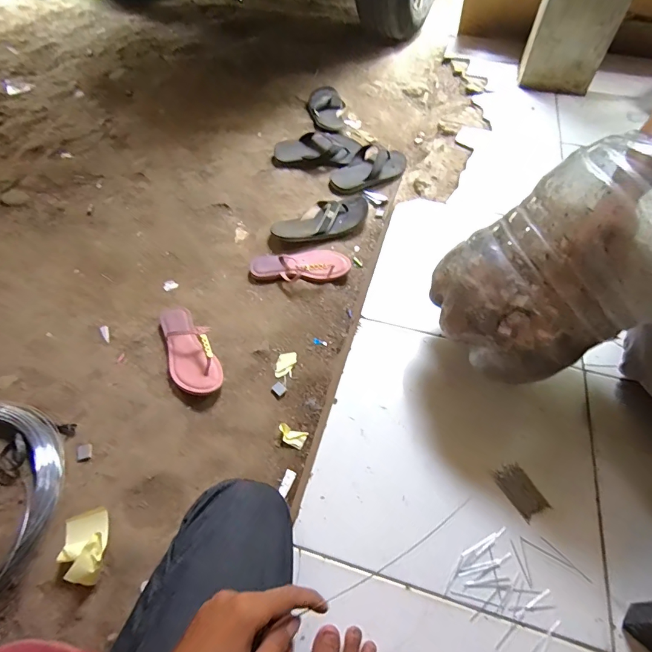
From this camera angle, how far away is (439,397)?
2.115 feet

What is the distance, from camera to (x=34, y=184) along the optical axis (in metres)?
1.050

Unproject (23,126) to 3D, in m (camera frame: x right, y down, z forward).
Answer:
(-0.904, -0.598, 1.207)

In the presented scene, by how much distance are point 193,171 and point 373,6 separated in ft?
3.079

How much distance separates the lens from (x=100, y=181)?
1083mm

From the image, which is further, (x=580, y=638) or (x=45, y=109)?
(x=45, y=109)

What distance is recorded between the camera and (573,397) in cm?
66.3

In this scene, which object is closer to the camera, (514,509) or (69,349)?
(514,509)

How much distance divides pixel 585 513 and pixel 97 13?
2.178 meters

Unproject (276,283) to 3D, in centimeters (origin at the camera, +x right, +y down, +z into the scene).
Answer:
(-11.3, -9.7, 91.6)

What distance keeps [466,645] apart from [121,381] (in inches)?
27.04

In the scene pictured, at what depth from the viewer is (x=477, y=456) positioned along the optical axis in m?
0.598

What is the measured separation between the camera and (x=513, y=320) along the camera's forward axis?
52.8cm

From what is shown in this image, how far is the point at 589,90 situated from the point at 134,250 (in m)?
1.486

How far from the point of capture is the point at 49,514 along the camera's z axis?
642 millimetres

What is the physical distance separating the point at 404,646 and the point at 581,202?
558mm

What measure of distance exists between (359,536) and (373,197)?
839 mm

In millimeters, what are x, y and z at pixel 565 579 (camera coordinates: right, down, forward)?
(301, 318, 506)

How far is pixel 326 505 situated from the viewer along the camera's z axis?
1.844 feet

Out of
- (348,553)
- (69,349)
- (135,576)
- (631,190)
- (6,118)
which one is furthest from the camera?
(6,118)

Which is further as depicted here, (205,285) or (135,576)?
(205,285)

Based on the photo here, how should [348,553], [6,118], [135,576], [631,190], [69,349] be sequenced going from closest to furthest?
[631,190], [348,553], [135,576], [69,349], [6,118]

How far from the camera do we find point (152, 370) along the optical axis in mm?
783
